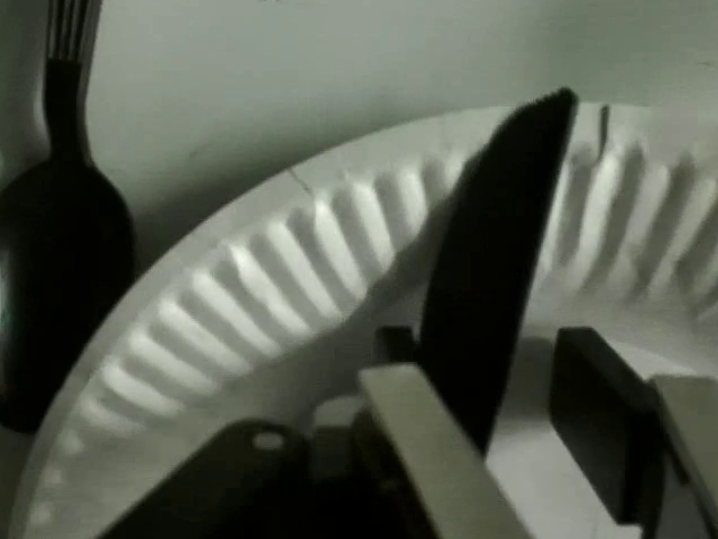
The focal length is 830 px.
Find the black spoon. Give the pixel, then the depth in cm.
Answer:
[56,284], 17.7 cm

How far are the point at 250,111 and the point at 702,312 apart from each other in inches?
3.94

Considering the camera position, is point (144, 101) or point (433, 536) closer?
point (433, 536)

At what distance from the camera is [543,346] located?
170 mm

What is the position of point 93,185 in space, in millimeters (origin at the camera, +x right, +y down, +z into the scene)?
(-57, -18, 177)

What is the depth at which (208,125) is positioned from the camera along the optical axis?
0.589ft

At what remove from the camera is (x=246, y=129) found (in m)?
0.18

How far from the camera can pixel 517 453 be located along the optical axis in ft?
0.58

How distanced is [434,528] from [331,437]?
4.1 centimetres

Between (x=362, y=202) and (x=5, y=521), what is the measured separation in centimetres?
12.0

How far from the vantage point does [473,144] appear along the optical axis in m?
0.15

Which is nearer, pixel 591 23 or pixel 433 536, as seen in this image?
pixel 433 536

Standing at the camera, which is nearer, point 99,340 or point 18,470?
point 99,340

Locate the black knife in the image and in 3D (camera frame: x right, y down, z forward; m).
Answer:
(487,274), at (0.024, 0.001, 0.156)

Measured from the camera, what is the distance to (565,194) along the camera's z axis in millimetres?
153

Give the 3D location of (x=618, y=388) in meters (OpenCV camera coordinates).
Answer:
(0.044, 0.020, 0.142)

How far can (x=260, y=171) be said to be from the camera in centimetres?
17.9

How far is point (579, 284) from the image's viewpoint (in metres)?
0.16
